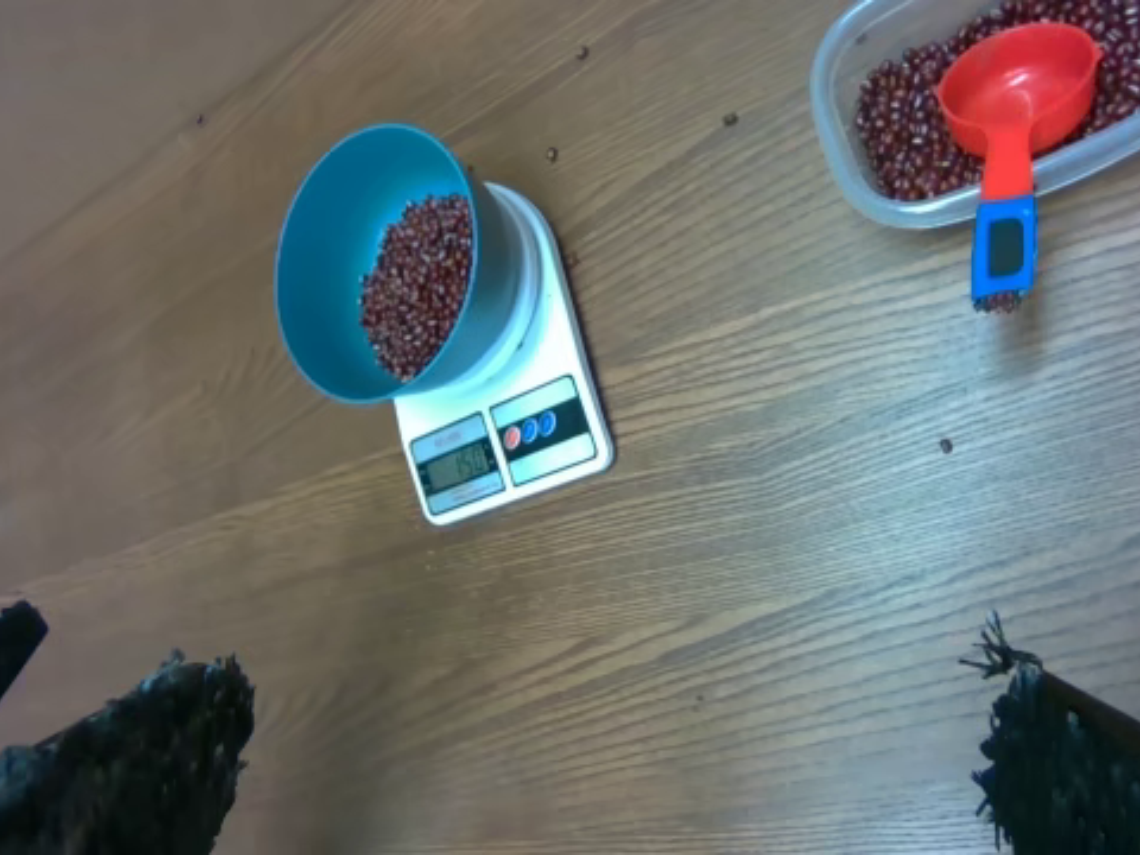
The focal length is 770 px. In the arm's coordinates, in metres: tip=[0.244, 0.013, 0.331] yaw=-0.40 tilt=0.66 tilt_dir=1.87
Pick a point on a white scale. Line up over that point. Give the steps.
White scale: pixel (504, 431)
Spot straight below the gripper: (926, 530)
Gap right in the image ≈ -0.256 m
Gap up in the image ≈ 0.054 m
Image right, in the arm's axes = (cos(yaw), sin(yaw)) = (cos(-0.40), sin(-0.40)) = (0.921, -0.389)
Image up, in the arm's axes = (-sin(yaw), cos(yaw)) = (0.389, 0.921)
Move = gap right * image right + gap up * image up = -0.256 * (0.921, -0.389) + 0.054 * (0.389, 0.921) = (-0.215, 0.149) m
New position = tip + move = (0.244, 0.013) + (-0.215, 0.149) = (0.029, 0.162) m
Length of the move = sqrt((-0.215)^2 + 0.149^2) = 0.262 m
Lined up already (within 0.02 m)? 0.262 >= 0.02, so no
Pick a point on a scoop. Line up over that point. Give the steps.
Scoop: pixel (1017, 84)
Spot straight below the gripper: (926, 530)
Gap right in the image ≈ 0.047 m
Gap up in the image ≈ 0.210 m
Image right, in the arm's axes = (cos(yaw), sin(yaw)) = (cos(-0.40), sin(-0.40)) = (0.921, -0.389)
Image up, in the arm's axes = (-sin(yaw), cos(yaw)) = (0.389, 0.921)
Move = gap right * image right + gap up * image up = 0.047 * (0.921, -0.389) + 0.210 * (0.389, 0.921) = (0.125, 0.175) m
New position = tip + move = (0.244, 0.013) + (0.125, 0.175) = (0.369, 0.188) m
Length of the move = sqrt(0.125^2 + 0.175^2) = 0.215 m
Lined up already (within 0.02 m)? 0.215 >= 0.02, so no
